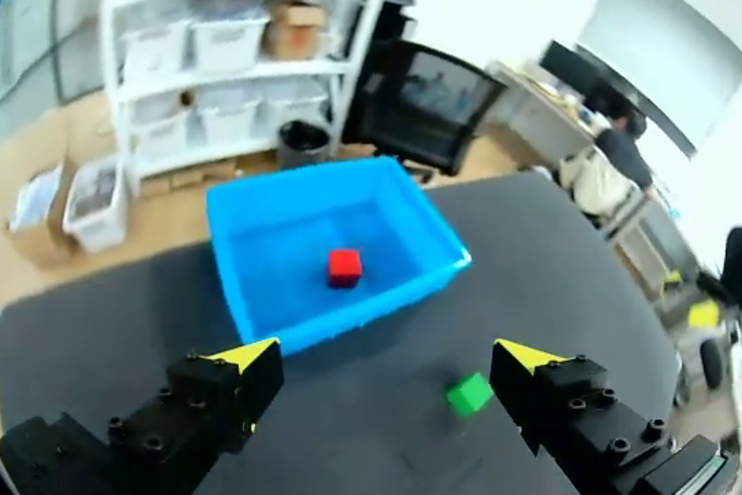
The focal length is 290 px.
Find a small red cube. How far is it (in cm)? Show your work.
Location: (344, 263)
Opposite edges: (344, 250), (344, 288)
Span in the image = 288 − 250 = 38 px
Physical span ≈ 4.0 cm
Distance = focal length × physical span ÷ span in the image = 290 × 4.0 ÷ 38 = 30.5 cm
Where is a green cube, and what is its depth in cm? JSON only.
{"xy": [467, 398], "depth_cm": 23.5}
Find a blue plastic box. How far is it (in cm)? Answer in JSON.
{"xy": [279, 224], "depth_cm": 32.5}
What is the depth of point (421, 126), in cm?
110.3
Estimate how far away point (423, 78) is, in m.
0.932
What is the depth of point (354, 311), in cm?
21.8
